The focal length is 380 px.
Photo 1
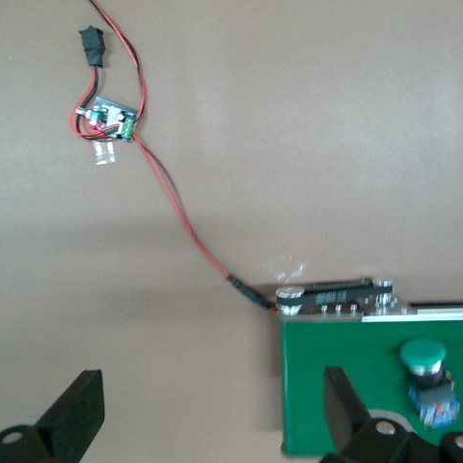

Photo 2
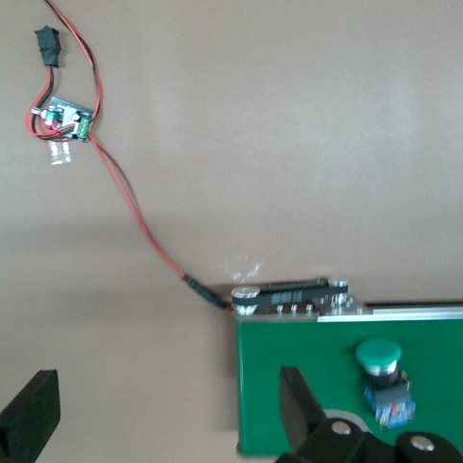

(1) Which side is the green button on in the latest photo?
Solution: Right.
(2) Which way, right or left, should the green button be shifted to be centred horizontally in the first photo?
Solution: Left.
